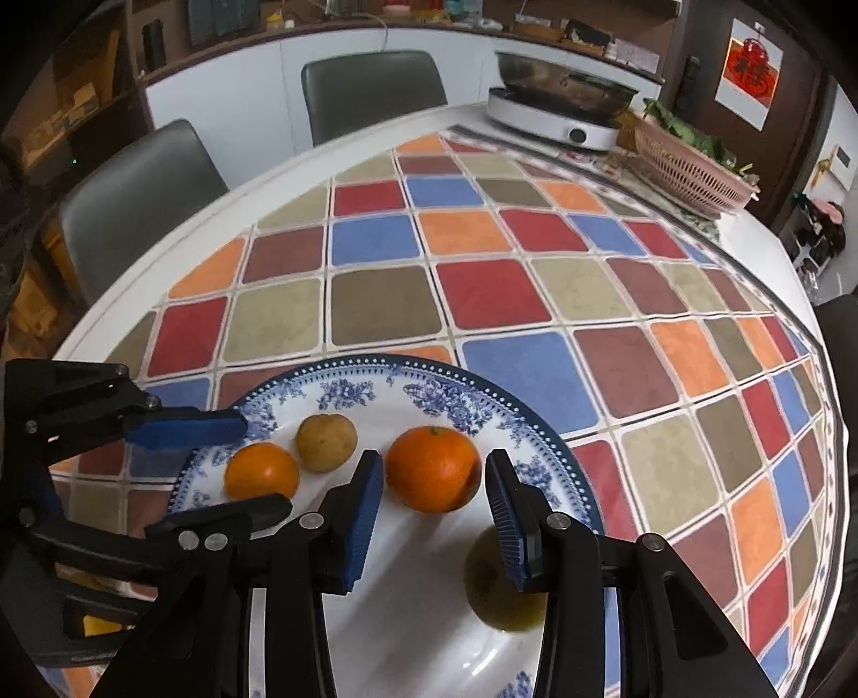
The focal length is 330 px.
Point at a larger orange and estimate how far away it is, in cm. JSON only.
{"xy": [433, 469], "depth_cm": 11.7}
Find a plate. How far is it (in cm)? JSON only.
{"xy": [429, 617], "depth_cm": 11.5}
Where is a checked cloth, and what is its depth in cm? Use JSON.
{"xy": [482, 300], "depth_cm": 21.7}
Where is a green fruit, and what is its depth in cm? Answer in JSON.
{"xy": [495, 585], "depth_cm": 9.6}
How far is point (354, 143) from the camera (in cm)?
38.3
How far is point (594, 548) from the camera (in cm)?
6.3
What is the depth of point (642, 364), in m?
0.195
